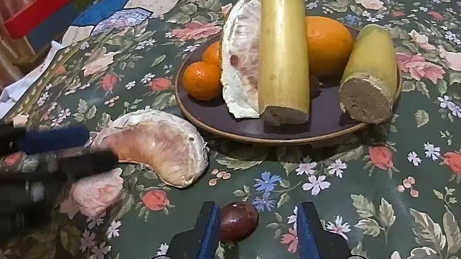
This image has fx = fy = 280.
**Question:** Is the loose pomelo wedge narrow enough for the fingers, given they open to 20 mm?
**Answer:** No

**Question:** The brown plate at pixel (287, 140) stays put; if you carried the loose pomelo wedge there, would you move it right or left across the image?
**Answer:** Right

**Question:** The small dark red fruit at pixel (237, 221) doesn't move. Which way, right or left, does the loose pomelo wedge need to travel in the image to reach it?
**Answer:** Right

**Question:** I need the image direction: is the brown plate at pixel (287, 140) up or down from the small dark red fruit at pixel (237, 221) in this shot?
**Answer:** Up

